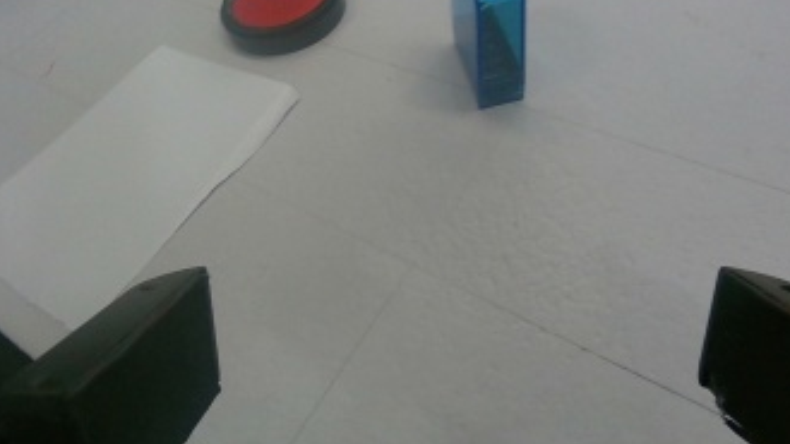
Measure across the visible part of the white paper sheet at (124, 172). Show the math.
Actual span ≈ 14.7 cm
Edges: (12, 285), (229, 68)
Apparent span = √((229 − 12)² + (285 − 68)²) = 307 px
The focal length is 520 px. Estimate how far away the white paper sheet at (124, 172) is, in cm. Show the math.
Distance from the camera = focal length × actual span / apparent span = 520 × 14.7 / 307 = 24.9 cm
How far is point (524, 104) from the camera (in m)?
0.235
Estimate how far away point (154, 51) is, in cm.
29.8
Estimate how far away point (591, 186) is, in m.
0.208
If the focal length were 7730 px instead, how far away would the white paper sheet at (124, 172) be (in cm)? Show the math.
Distance from the camera = focal length × actual span / apparent span = 7730 × 14.7 / 307 = 370.1 cm
